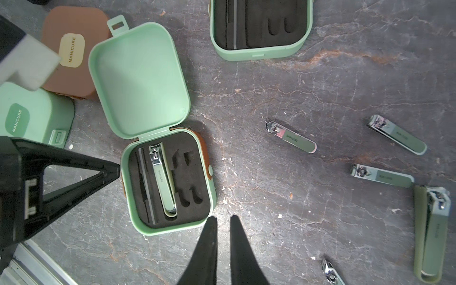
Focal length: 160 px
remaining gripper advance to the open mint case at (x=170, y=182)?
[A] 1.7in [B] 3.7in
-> [B]
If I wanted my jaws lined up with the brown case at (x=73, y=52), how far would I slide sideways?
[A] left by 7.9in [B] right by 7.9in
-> [A]
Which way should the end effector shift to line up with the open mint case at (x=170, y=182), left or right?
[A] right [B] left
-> [B]
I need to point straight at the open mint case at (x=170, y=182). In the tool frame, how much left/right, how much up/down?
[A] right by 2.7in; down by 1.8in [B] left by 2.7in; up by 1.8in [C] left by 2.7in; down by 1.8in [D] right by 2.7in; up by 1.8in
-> [C]
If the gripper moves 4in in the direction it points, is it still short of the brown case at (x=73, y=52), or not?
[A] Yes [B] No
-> [A]
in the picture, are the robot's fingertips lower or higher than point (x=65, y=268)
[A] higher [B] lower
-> [A]
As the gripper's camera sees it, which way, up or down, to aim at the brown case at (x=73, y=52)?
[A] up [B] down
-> [A]
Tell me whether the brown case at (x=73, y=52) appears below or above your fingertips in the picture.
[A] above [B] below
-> [A]
